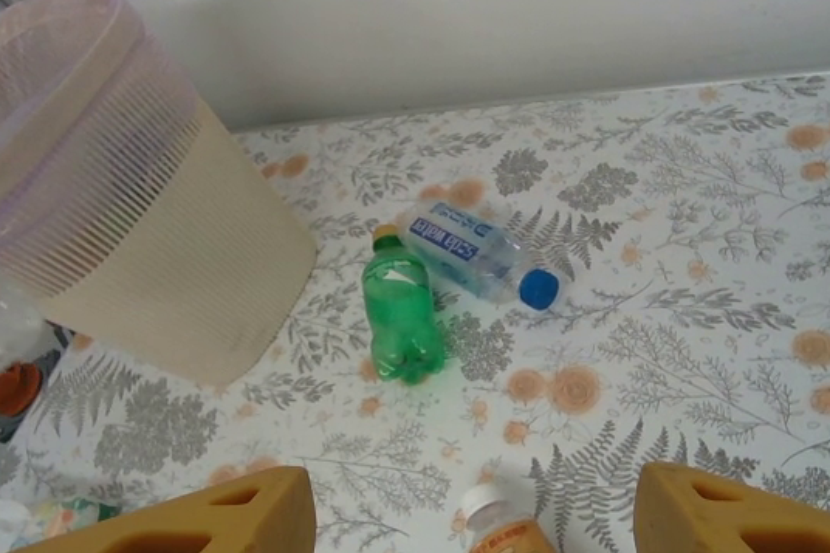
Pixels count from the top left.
Q: If the blue cap at pixel (539, 285) had been mistakenly moved to exactly where the green bottle at pixel (409, 347) is, which way would it need to go back in the image, left or right?
A: Right
Q: Suppose the green bottle at pixel (409, 347) and the blue cap at pixel (539, 285) swapped positions. From the camera's view, which side of the green bottle at pixel (409, 347) would the blue cap at pixel (539, 285) sit on, right or left?
A: Left
